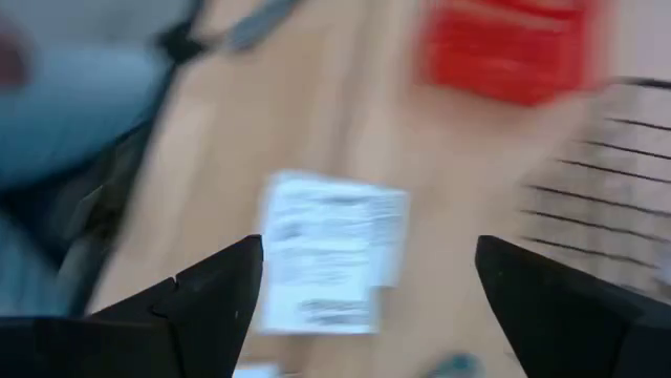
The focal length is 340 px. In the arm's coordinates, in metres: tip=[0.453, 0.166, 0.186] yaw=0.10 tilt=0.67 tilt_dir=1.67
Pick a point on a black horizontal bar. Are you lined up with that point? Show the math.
Black horizontal bar: pixel (615, 257)
Going straight down, the gripper lands at: (350, 277)
Gap right in the picture ≈ 0.235 m
Gap up in the picture ≈ 0.020 m
Picture right, in the arm's axes = (cos(yaw), sin(yaw)) = (cos(0.10), sin(0.10)) = (0.995, 0.100)
Picture up, in the arm's axes = (-sin(yaw), cos(yaw)) = (-0.100, 0.995)
Move = gap right × picture right + gap up × picture up = 0.235 × (0.995, 0.100) + 0.020 × (-0.100, 0.995) = (0.232, 0.043) m
New position = tip + move = (0.453, 0.166) + (0.232, 0.043) = (0.685, 0.209) m
Distance to move = √(0.232² + 0.043²) = 0.236 m
Lined up (within 0.02 m)? 0.236 ≥ 0.02, so no
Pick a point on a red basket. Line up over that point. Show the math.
Red basket: pixel (501, 46)
Going straight down, the gripper lands at: (350, 277)
Gap right in the picture ≈ 0.133 m
Gap up in the picture ≈ 0.196 m
Picture right, in the arm's axes = (cos(yaw), sin(yaw)) = (cos(0.10), sin(0.10)) = (0.995, 0.100)
Picture up, in the arm's axes = (-sin(yaw), cos(yaw)) = (-0.100, 0.995)
Move = gap right × picture right + gap up × picture up = 0.133 × (0.995, 0.100) + 0.196 × (-0.100, 0.995) = (0.113, 0.208) m
New position = tip + move = (0.453, 0.166) + (0.113, 0.208) = (0.566, 0.374) m
Distance to move = √(0.113² + 0.208²) = 0.237 m
Lined up before the move (within 0.02 m)? 0.237 ≥ 0.02, so no
